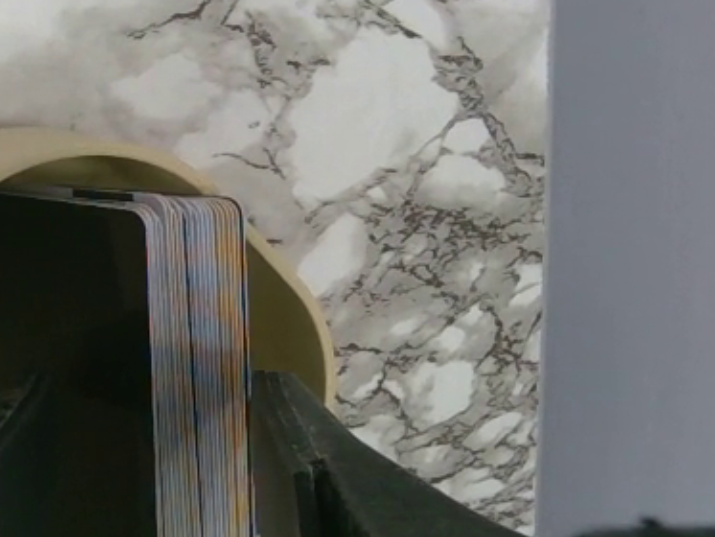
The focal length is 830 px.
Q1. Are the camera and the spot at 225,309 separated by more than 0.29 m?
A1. nope

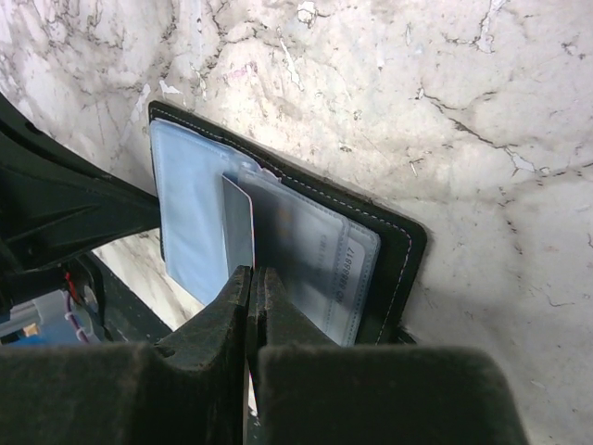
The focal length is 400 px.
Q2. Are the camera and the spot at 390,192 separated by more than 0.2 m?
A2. nope

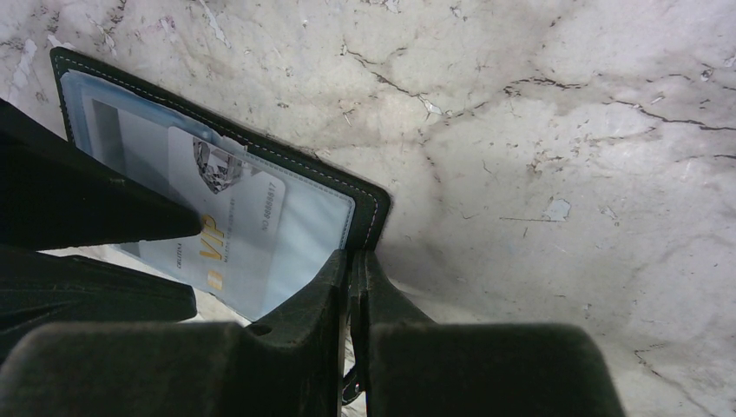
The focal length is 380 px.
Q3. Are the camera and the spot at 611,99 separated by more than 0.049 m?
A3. yep

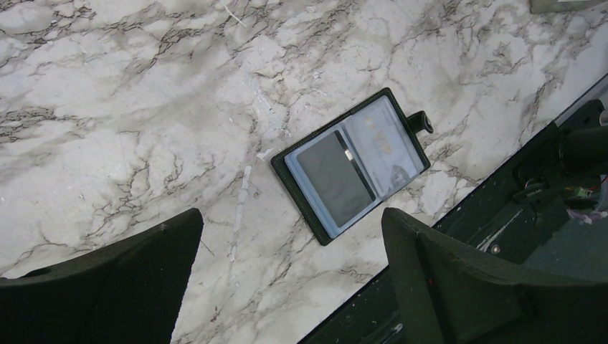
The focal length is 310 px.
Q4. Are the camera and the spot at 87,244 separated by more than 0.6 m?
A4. nope

